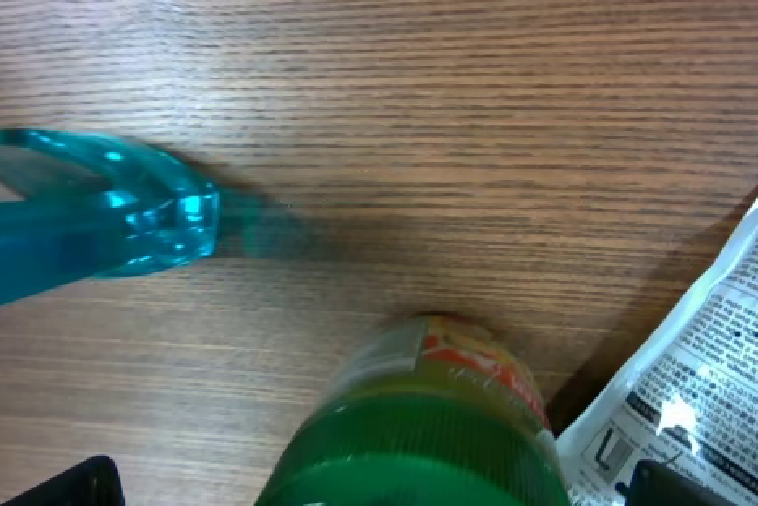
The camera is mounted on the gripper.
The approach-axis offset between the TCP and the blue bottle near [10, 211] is 22 millimeters.
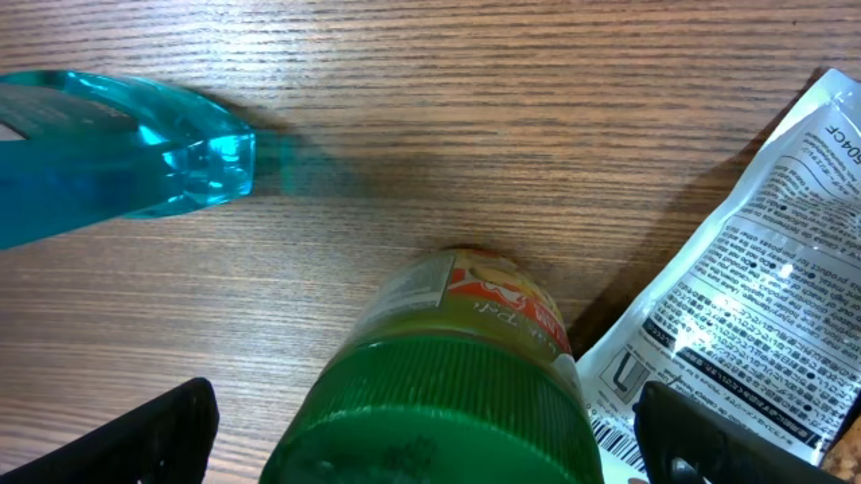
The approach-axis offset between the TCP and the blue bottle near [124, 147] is 28 millimeters.
